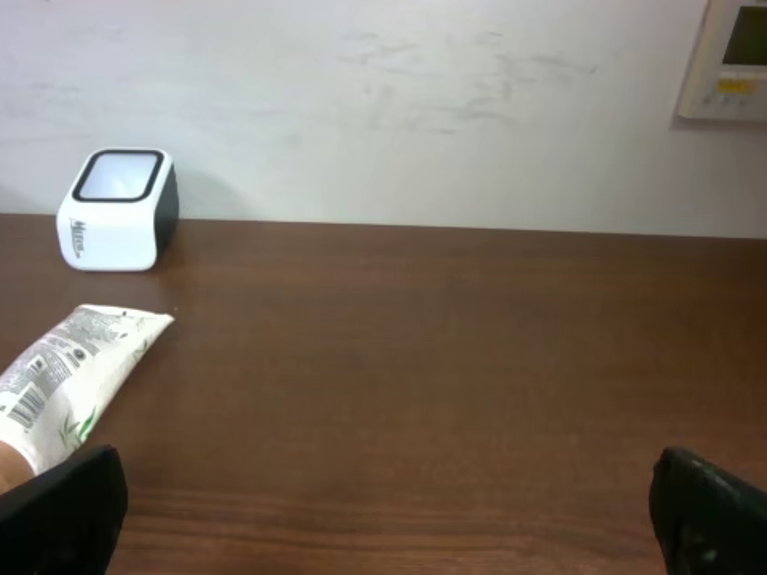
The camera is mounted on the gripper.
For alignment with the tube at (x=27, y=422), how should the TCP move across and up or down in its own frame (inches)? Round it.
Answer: left 7 in, down 4 in
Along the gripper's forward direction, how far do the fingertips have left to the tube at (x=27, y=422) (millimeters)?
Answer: about 135 mm
